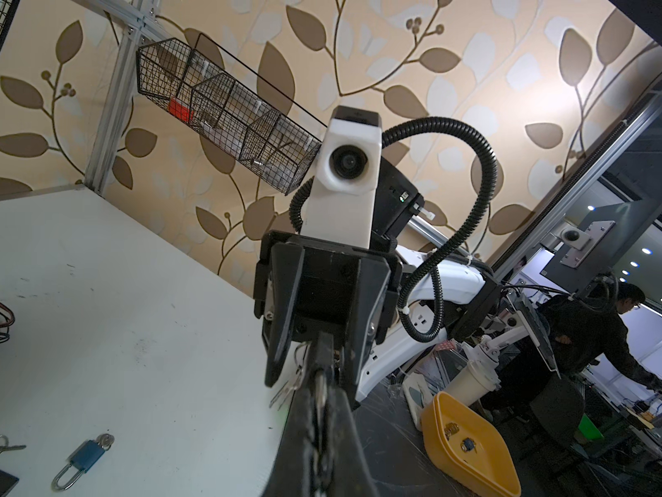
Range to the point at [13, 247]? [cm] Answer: 48.0 cm
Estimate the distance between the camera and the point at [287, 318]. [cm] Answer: 13.8 cm
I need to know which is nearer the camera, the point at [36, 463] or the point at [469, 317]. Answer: The point at [36, 463]
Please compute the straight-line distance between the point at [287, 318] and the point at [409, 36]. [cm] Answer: 68.5 cm
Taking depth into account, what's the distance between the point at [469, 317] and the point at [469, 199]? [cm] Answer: 33.9 cm
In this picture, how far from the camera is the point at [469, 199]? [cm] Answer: 69.5 cm
